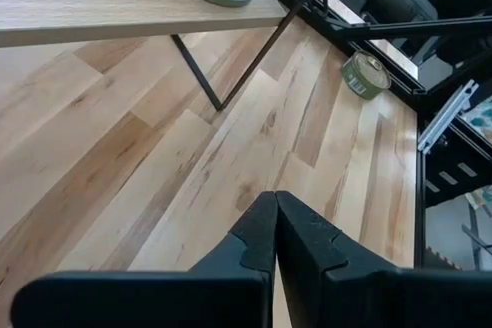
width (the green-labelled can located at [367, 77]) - 3.1 in
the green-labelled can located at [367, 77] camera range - 22.1 in
